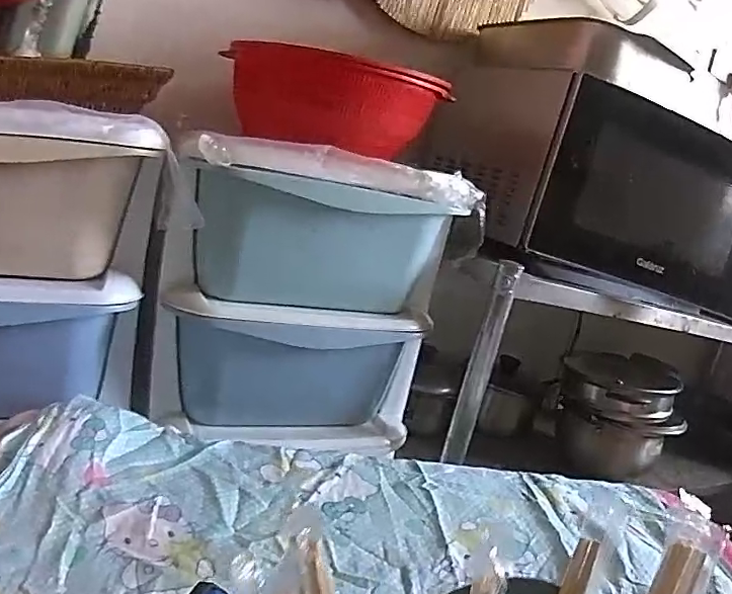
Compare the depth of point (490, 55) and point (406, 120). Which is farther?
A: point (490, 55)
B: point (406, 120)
A: point (490, 55)
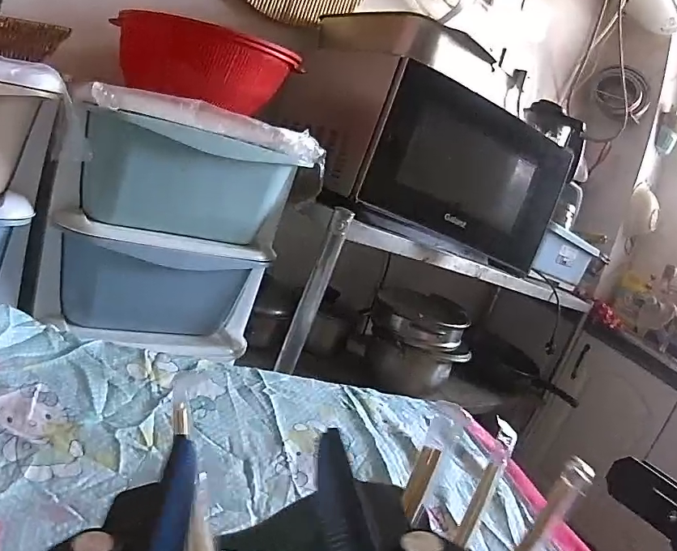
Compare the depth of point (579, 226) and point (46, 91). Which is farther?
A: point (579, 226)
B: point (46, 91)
A: point (579, 226)
